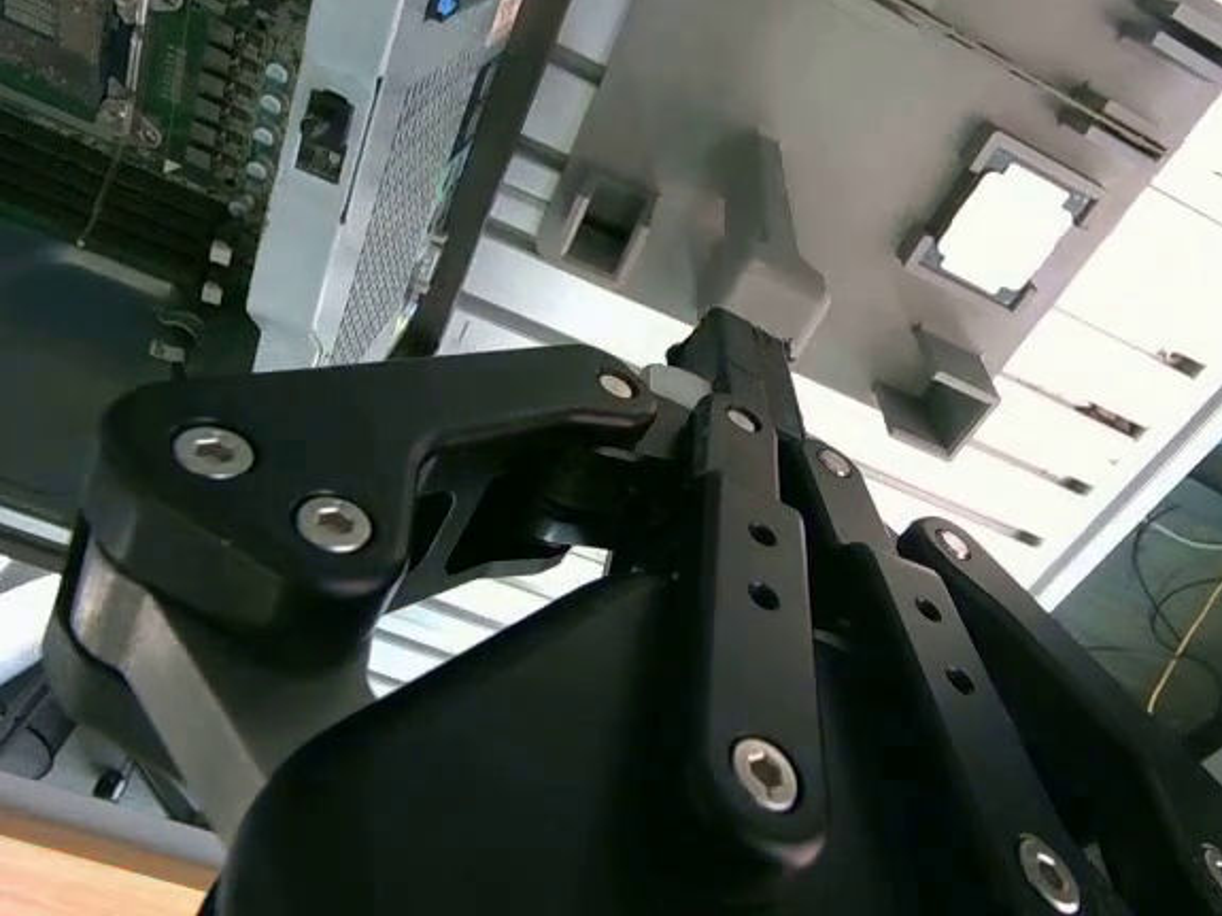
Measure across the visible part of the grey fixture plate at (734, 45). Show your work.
Actual size ≈ 21.5 cm
Edge pixels: (634, 5), (1115, 221)
Size in the image = √((1115 - 634)² + (221 - 5)²) = 527 px
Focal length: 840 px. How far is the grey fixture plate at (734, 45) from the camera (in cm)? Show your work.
Distance from the camera = focal length · actual size / size in the image = 840 · 21.5 / 527 = 34.3 cm
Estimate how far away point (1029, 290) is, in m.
0.356
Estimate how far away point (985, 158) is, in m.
0.327
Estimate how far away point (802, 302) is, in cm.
22.5
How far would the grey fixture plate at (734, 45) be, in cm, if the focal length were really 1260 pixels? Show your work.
Distance from the camera = focal length · actual size / size in the image = 1260 · 21.5 / 527 = 51.4 cm
